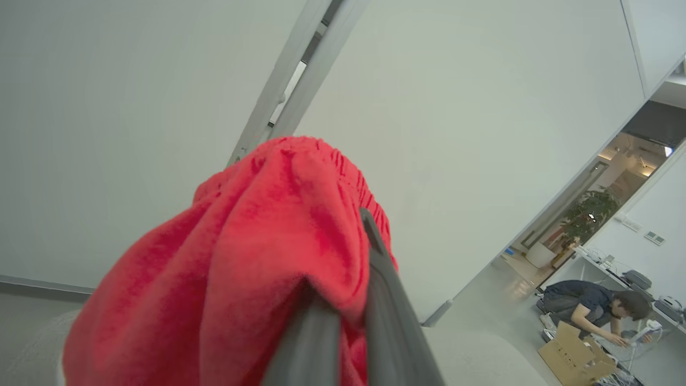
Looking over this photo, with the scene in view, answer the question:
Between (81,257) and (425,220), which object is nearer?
(81,257)

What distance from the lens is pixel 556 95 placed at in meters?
0.650

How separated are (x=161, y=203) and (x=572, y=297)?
2736 mm

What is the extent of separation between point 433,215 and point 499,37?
460 millimetres

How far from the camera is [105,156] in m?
0.423

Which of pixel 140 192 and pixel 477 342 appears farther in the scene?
pixel 477 342

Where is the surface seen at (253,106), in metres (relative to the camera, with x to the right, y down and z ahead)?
(-0.157, -0.153, 0.463)

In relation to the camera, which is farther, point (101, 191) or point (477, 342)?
point (477, 342)

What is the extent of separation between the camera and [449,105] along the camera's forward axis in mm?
573

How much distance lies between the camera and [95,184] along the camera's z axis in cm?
44.1

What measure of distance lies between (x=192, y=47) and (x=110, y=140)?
20.4 cm

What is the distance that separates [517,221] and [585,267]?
2.576m

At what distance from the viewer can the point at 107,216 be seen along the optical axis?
1.565 ft

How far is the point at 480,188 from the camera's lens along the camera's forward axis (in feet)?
2.517

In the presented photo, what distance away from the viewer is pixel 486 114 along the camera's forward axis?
61.6 centimetres

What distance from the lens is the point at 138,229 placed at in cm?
51.2

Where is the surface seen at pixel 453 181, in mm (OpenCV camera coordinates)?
(303, -31, 713)
